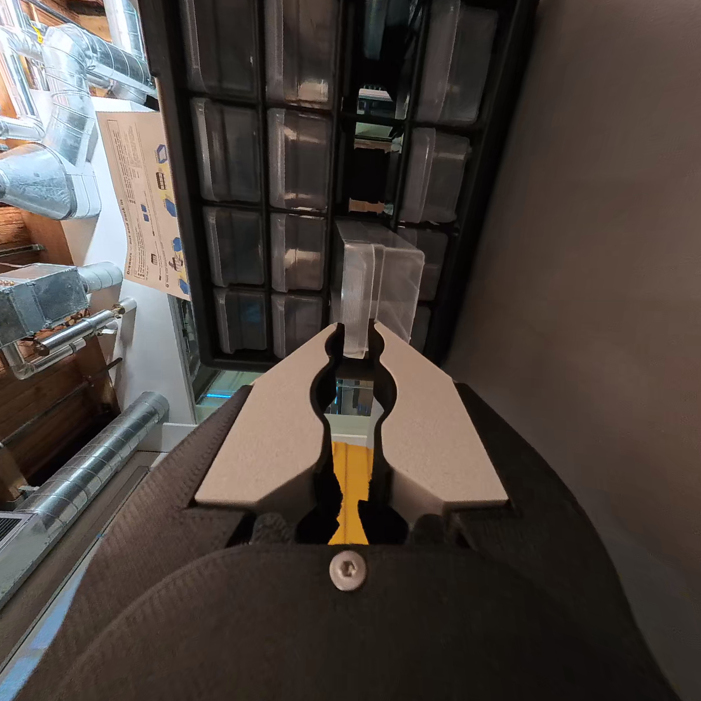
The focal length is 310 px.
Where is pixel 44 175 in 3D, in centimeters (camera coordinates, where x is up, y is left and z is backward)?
(113.1, 198.1, -208.3)

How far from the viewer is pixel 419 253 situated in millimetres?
146

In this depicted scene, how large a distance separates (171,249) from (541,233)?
0.589 metres

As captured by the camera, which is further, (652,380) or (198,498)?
(652,380)

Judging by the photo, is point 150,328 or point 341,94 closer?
point 341,94

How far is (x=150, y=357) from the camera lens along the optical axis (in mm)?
3180

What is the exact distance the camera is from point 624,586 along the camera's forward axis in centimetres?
9.6

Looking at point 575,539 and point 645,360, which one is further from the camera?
point 645,360

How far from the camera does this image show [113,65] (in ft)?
7.326

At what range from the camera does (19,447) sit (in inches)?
106.19

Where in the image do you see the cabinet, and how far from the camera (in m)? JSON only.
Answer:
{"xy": [336, 149], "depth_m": 0.206}

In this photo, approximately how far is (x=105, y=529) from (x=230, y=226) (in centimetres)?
369.7

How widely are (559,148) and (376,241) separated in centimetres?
9.6

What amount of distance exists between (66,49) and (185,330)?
2.514 m

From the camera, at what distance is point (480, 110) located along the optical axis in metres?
0.198

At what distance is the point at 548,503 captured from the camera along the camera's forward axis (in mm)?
62

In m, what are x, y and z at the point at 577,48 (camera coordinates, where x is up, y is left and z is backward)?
(0.137, -0.103, -0.140)

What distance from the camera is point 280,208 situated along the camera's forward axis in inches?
8.74
